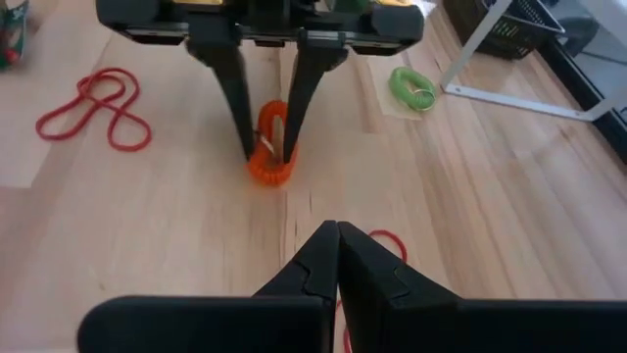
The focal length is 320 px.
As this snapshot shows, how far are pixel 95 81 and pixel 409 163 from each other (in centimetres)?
24.4

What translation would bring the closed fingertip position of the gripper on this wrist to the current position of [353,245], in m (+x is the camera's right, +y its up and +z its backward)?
(0.001, 0.001, 0.025)

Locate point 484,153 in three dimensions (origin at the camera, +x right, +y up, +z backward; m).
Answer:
(0.162, 0.023, -0.294)

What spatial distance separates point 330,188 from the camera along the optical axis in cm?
22.5

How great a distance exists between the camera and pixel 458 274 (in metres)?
0.21

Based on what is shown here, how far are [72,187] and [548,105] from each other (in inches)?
18.52

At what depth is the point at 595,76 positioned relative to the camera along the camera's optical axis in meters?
0.41

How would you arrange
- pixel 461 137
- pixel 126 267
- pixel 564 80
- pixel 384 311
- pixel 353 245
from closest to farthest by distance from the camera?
pixel 384 311 → pixel 353 245 → pixel 126 267 → pixel 461 137 → pixel 564 80

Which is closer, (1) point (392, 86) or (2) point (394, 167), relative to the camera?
(2) point (394, 167)

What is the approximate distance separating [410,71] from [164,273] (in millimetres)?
285

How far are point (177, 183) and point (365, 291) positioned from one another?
0.16 meters

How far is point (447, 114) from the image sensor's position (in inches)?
12.38

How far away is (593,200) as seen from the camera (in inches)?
11.69

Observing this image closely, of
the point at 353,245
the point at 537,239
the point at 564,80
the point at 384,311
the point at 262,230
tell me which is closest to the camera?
the point at 384,311

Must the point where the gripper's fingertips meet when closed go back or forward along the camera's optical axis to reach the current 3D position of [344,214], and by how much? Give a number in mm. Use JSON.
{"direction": "forward", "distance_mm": 106}

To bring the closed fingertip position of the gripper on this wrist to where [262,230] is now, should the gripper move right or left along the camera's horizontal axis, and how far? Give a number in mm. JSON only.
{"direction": "left", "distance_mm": 40}

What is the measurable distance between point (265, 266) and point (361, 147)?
12.5 centimetres

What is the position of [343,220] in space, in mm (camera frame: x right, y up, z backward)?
(22, -28, -213)

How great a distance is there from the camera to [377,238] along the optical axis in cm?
21.2

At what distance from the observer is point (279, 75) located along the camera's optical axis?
0.28m

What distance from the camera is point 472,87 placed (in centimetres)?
35.6

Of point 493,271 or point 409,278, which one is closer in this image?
point 409,278

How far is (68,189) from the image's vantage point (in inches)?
6.96

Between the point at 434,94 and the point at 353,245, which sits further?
the point at 434,94

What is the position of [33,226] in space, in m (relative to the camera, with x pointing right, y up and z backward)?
(-0.142, -0.024, -0.162)

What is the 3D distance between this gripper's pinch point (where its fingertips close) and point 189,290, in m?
0.10

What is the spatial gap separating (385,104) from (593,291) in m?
0.22
